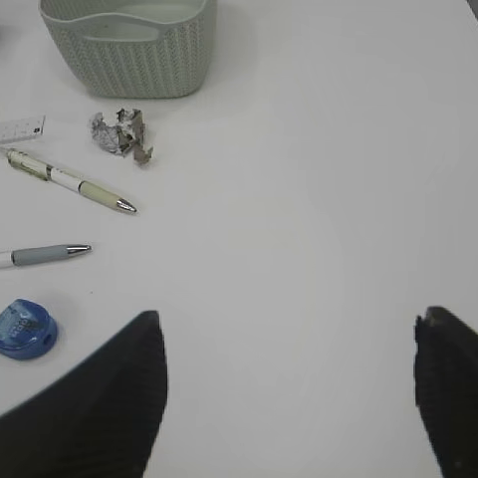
how to center the jaws on the blue pencil sharpener @ (23, 334)? left or right, up or down, how much
Roughly is fine.

17 centimetres to the left, then 13 centimetres down

Quick one: fingertip distance to the beige pen @ (20, 159)? Roughly is fine.

Approx. 40 centimetres

Looking at this photo, what's the depth of the blue pencil sharpener @ (23, 334)? Roughly is fine.

Approx. 33 centimetres

